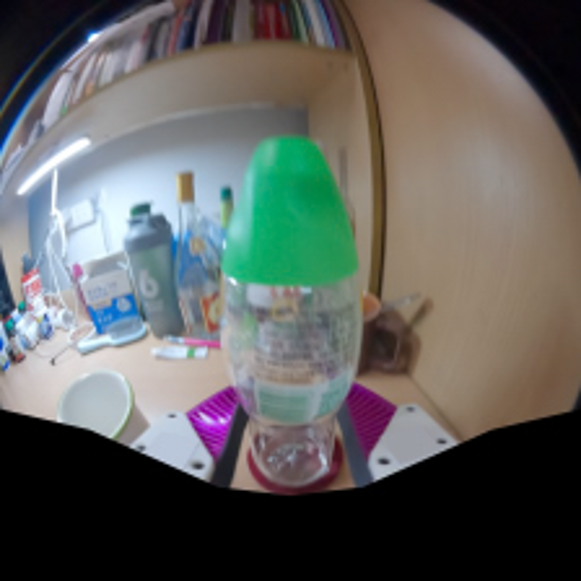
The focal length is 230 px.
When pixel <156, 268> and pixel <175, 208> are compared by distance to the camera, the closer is pixel <156, 268>.
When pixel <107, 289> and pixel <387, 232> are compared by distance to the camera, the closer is pixel <387, 232>.
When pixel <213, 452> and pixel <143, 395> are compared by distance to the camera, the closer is pixel <213, 452>.
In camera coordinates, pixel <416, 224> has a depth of 22.7 cm.
